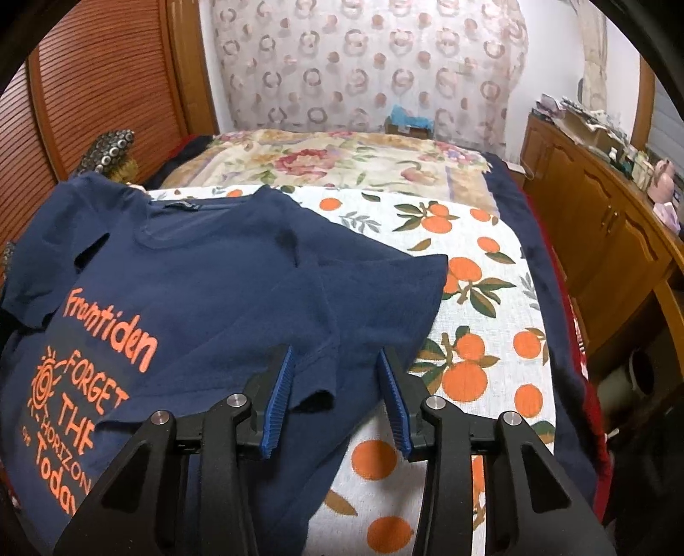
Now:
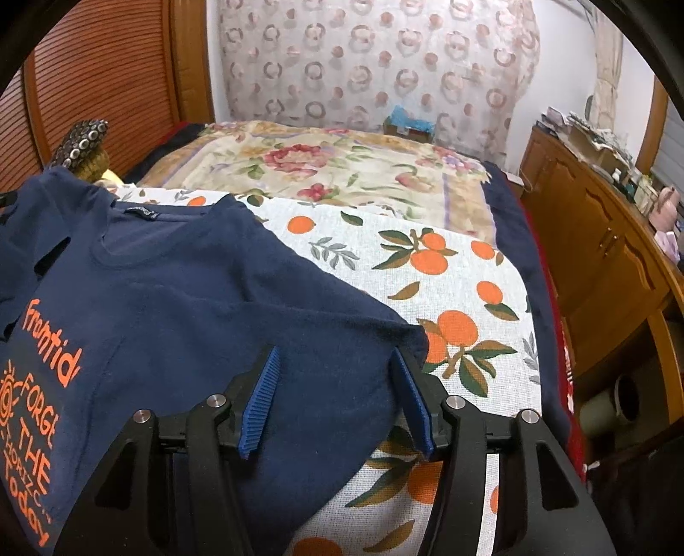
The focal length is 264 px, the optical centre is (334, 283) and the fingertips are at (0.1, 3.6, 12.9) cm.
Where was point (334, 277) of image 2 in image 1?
[365, 236]
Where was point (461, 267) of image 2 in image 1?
[463, 227]
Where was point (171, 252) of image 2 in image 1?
[219, 231]
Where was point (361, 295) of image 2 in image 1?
[386, 246]
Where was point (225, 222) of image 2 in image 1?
[268, 203]
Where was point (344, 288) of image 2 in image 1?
[373, 242]
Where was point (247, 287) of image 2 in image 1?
[295, 247]
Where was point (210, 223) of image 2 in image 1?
[254, 206]
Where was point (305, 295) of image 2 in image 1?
[342, 247]
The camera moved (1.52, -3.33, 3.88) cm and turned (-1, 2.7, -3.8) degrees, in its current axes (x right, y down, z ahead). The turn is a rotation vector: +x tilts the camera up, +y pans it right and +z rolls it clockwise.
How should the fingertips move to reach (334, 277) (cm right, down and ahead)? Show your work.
Same point in image 1: (365, 236)
Lens distortion: small
Without the rotation = (365, 236) rotated by (1, -2.7, 3.8) degrees = (356, 233)
Parallax in y = 233 - 277 = -44 px
Pixels from centre = 233 - 283 = -50 px
Depth = (focal length * move down - pixels from centre * move ahead) / parallax = (264 * (-3.33) - (-50) * 3.88) / (-44) = (-879.12 - (-194)) / (-44) = -685.12 / (-44) = 15.6 cm
Right of the camera = (x - centre x) * depth / focal length = (334 - 334) * 15.6 / 264 = 0.0 cm
Down from the camera = (y - centre y) * depth / focal length = (277 - 283) * 15.6 / 264 = -0.4 cm
Offset = (right, down, depth) - fingertips = (0.0, -0.4, 15.6) - (0.1, 3.6, 12.9) = (-0.1, -4.0, 2.7) cm
Would the fingertips close on that exact spot? no
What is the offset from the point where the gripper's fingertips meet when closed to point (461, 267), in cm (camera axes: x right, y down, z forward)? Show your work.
Same point in image 1: (463, 227)
Lens distortion: too large to triangulate
Estimated depth: about 17.0 cm
Right of the camera: about 8.8 cm
Down from the camera: about -1.1 cm
Offset = (right, down, depth) - fingertips = (8.8, -1.1, 17.0) - (0.1, 3.6, 12.9) = (8.7, -4.7, 4.1) cm
Would the fingertips close on that exact spot? no
